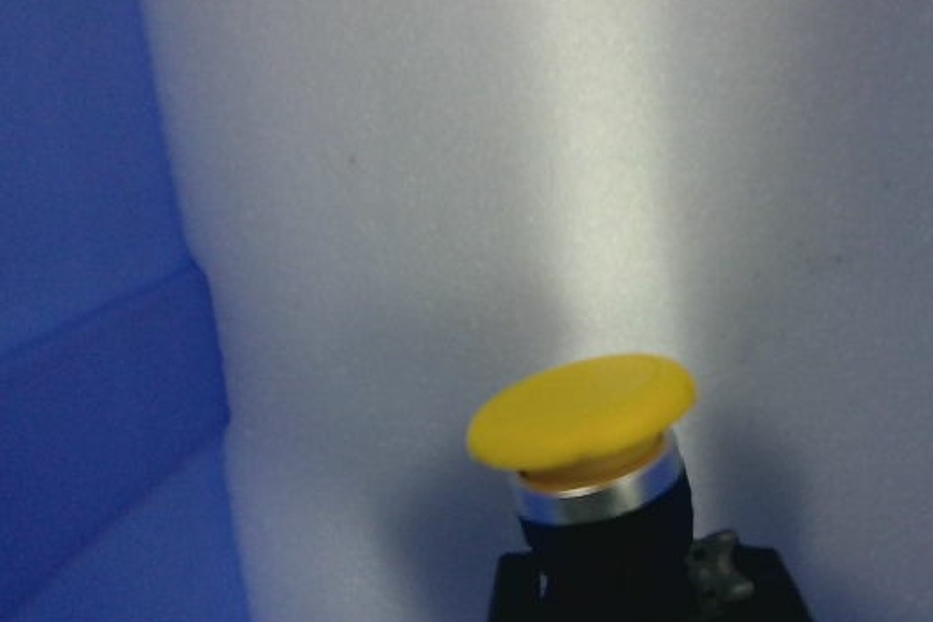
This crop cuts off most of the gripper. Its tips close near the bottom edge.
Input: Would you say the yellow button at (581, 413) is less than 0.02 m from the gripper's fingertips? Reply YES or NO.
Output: NO
